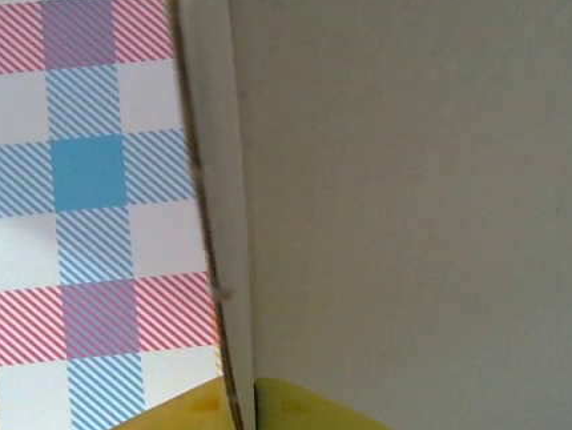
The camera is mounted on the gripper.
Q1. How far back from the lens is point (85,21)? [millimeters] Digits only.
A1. 622

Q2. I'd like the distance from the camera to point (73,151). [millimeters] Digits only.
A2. 613

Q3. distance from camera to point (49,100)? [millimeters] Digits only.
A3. 613

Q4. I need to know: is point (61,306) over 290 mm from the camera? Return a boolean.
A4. True

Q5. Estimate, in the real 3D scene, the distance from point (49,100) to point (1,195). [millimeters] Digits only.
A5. 128

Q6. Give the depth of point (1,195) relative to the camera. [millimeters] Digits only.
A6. 600

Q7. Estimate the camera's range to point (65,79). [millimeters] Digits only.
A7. 616

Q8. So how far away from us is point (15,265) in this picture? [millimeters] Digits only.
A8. 597

